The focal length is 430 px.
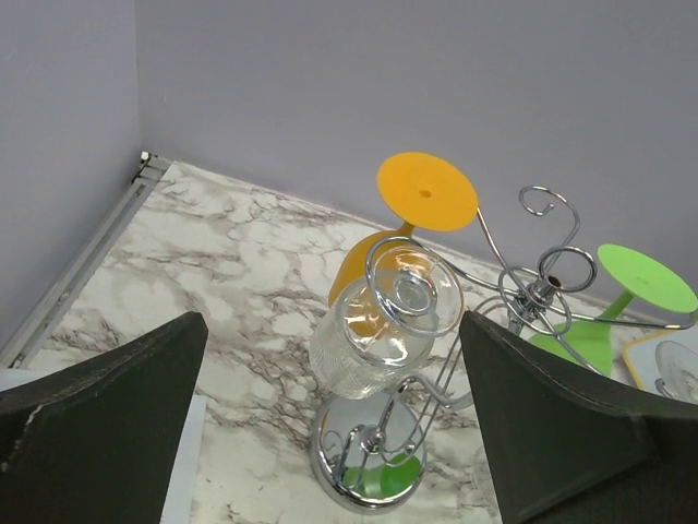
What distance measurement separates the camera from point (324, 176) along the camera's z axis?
733mm

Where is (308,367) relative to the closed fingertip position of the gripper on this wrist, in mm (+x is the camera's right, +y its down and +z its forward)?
(-52, 112, 411)

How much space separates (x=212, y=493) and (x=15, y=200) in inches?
14.16

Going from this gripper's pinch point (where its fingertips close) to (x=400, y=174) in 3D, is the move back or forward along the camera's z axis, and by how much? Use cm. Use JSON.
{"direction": "forward", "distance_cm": 15.9}

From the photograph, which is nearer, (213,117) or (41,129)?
(41,129)

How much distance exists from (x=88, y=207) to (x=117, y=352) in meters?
0.577

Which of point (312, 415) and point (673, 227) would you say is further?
point (673, 227)

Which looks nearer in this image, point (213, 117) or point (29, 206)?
point (29, 206)

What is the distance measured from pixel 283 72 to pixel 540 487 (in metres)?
0.625

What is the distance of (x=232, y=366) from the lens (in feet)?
1.729

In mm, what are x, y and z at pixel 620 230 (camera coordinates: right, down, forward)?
(475, -65, 752)

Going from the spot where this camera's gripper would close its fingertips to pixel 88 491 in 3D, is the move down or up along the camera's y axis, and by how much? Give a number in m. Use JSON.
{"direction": "down", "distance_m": 0.025}

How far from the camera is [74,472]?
0.259 feet

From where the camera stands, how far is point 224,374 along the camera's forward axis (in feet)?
1.694

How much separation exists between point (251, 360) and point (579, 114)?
56.5 centimetres

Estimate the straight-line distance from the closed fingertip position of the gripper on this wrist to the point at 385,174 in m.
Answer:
0.179

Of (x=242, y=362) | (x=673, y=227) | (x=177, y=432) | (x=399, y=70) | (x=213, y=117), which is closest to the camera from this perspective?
(x=177, y=432)

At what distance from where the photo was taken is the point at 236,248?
64.4 cm

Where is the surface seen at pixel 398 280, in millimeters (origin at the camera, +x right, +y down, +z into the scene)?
(25, 7, 237)

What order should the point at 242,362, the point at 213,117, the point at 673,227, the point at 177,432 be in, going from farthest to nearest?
the point at 673,227
the point at 213,117
the point at 242,362
the point at 177,432

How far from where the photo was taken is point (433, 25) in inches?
21.19

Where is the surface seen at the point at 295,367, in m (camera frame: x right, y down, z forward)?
(-0.075, 0.129, 0.553)

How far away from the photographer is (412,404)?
0.577 meters

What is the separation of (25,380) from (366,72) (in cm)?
54.9

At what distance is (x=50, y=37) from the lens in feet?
1.350

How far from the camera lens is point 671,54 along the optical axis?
0.531 meters

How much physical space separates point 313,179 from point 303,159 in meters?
0.042
